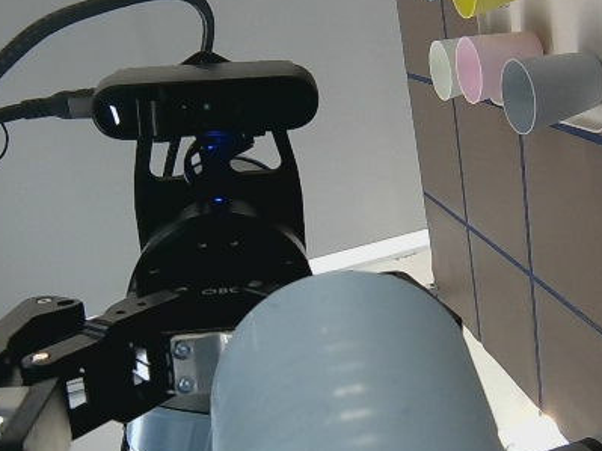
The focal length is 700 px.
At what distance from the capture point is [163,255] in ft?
0.865

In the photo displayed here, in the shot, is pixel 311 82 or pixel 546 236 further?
pixel 546 236

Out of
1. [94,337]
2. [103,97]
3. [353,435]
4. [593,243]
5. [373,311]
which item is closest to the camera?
[353,435]

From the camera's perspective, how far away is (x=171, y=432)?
41.7cm

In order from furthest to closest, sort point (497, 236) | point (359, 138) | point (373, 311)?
point (359, 138), point (497, 236), point (373, 311)

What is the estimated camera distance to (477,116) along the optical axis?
3.504ft

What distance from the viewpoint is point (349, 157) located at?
6.869 ft

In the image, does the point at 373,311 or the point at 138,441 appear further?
the point at 138,441

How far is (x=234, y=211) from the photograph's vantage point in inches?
10.60

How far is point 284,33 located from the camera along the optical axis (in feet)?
6.326

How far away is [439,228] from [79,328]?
1.224m

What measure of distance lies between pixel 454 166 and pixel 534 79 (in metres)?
0.541

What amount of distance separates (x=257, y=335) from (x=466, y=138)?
1.027 metres

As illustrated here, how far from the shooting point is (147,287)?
0.867 feet

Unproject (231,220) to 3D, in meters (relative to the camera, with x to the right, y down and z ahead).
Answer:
(-0.026, -0.002, 0.266)

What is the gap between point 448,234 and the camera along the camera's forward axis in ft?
4.476

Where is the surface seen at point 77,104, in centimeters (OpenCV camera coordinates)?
(-8.8, -4.8, 28.4)

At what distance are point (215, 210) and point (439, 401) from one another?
16.0cm

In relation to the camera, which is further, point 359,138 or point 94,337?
point 359,138

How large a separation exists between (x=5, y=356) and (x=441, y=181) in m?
1.181

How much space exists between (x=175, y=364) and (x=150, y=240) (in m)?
0.078

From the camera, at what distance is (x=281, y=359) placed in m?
0.142

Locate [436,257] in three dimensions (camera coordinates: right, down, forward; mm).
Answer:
(293, 68, 1495)
